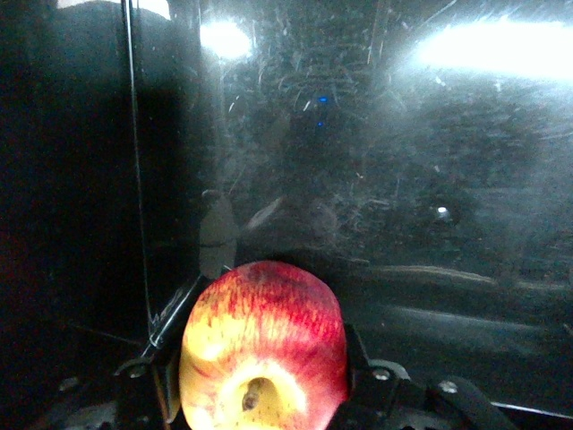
Let me know the depth of the apple located at (264, 349). I need it in cm.
11.7
Estimate, in the real 3D scene, the distance from the apple located at (264, 349) to the spot at pixel (418, 44). I need it in cm.
13.2
The spot at pixel (418, 44) closer than 9 centimeters to the lens? (yes/no)
no
depth check: the spot at pixel (286, 327) vs the spot at pixel (491, 119), which is farther
spot at pixel (491, 119)
ok so the spot at pixel (237, 37) and the spot at pixel (326, 352), which one is further away from the camera in this shot
spot at pixel (237, 37)
In this picture, how far from the camera is the spot at pixel (320, 54) (cm)?
14.6
